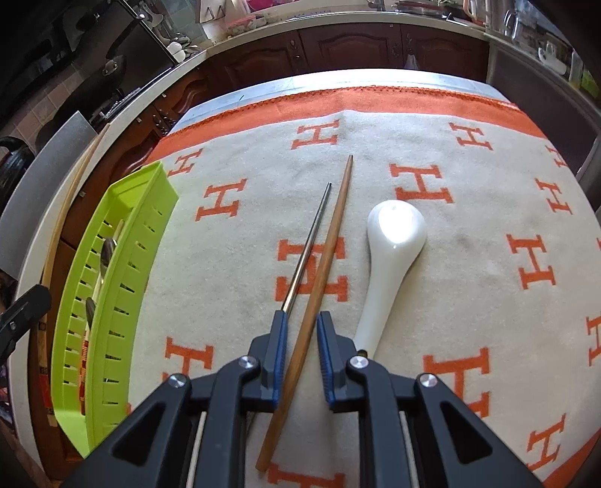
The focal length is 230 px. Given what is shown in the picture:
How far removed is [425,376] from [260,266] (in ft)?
0.398

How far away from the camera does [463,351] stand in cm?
10.0

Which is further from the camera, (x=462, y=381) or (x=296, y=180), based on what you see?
(x=296, y=180)

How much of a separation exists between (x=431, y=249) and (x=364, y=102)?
8.34 inches

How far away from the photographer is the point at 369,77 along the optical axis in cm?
28.1

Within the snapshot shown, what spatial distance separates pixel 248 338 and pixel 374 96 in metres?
0.310

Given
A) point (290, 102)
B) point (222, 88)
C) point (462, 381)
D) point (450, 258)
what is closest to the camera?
point (462, 381)

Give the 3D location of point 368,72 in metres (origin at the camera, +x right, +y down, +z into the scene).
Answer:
(0.119, -0.331, 0.296)

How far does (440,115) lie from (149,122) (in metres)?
0.615

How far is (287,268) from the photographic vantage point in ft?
0.494

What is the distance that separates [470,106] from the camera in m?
0.201

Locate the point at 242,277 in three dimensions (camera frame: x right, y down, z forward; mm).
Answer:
(-41, 13, 156)

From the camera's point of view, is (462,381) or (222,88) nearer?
(462,381)

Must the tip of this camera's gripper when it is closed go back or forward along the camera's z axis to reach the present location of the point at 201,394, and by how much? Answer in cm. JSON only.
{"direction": "back", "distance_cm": 6.6}

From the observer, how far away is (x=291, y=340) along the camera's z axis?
0.129m

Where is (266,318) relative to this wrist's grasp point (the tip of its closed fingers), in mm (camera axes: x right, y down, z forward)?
(-23, 1, 9)

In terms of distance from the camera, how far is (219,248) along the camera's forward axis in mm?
173

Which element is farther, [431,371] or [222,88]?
[222,88]

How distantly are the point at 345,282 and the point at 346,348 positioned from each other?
0.052m

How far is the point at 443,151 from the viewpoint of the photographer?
0.556 feet

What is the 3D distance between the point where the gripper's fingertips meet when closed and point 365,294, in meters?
0.040

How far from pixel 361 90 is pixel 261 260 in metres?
0.272

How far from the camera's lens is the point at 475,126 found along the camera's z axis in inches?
7.04

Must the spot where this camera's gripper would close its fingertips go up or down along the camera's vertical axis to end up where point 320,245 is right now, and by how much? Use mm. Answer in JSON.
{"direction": "up", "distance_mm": 45}

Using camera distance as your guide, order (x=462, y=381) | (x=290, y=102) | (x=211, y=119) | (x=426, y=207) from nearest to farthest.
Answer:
(x=462, y=381) < (x=426, y=207) < (x=290, y=102) < (x=211, y=119)

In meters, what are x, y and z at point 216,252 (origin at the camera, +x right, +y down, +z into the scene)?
(-0.067, -0.005, 0.172)

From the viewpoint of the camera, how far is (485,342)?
0.097 meters
